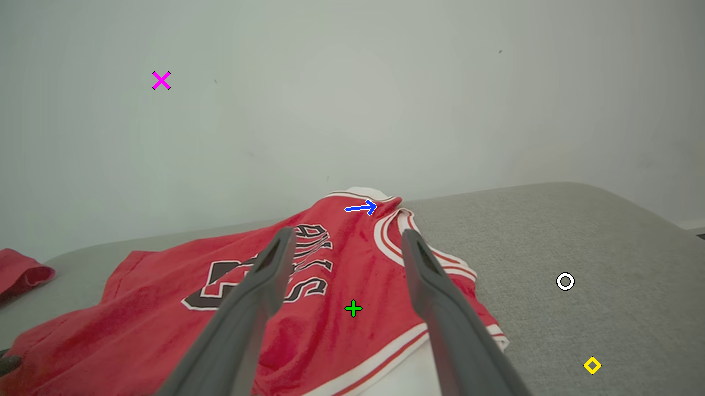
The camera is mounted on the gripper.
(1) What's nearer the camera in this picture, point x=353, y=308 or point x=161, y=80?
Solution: point x=353, y=308
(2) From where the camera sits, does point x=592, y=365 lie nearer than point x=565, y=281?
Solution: Yes
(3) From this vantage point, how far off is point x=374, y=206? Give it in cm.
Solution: 36.9
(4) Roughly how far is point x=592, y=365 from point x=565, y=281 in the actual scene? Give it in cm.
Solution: 7.7
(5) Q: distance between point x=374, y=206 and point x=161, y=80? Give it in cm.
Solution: 50.7
